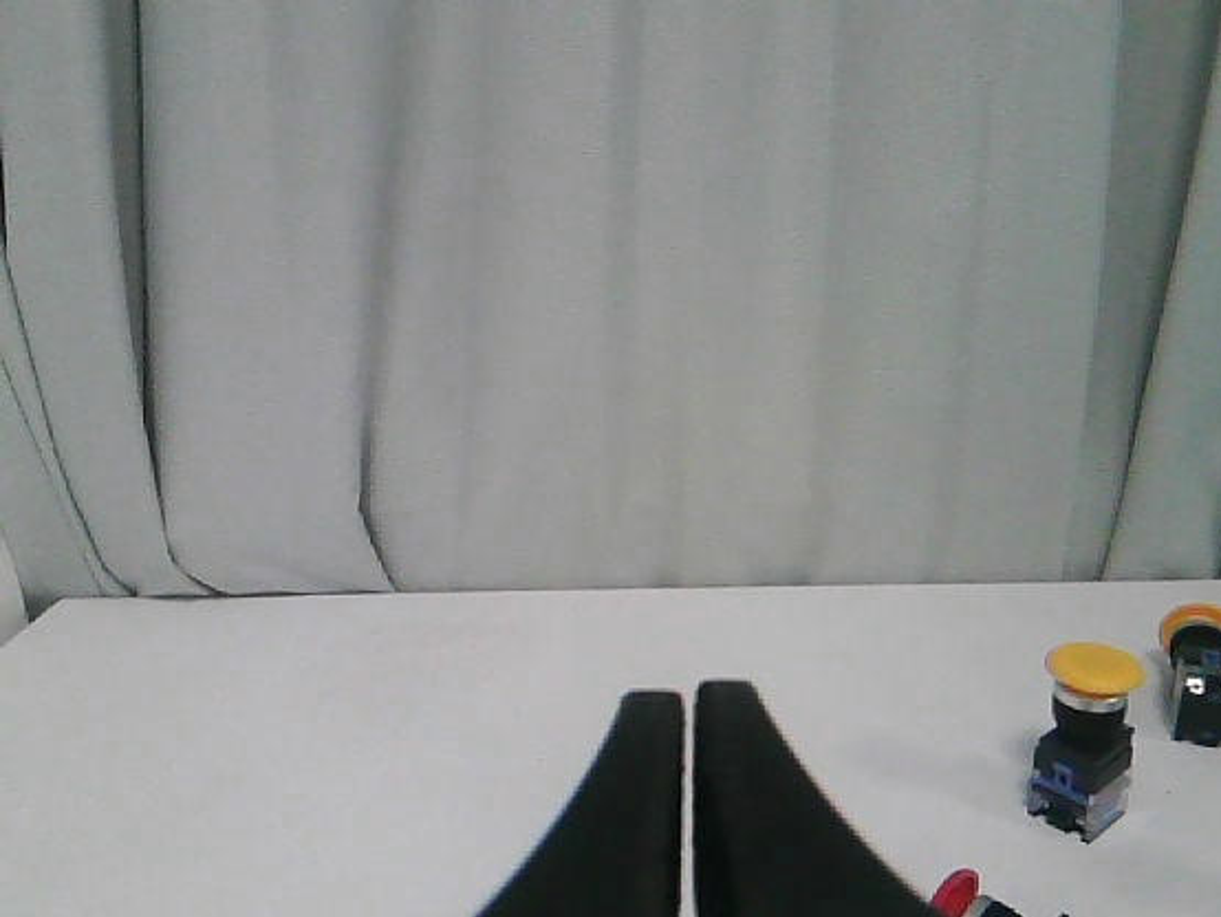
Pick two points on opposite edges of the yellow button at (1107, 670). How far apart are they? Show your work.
Real size ≈ 3.7 cm
Endpoints: (1050, 670), (1142, 670)
Size in the image = 1142 - 1050 = 92 px
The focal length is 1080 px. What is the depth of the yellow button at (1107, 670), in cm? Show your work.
Depth = focal length × real size / size in the image = 1080 × 3.7 / 92 = 43.4 cm
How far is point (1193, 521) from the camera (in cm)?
69.1
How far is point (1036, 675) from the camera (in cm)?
59.2
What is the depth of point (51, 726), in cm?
54.6
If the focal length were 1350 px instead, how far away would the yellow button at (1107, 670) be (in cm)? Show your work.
Depth = focal length × real size / size in the image = 1350 × 3.7 / 92 = 54.3 cm
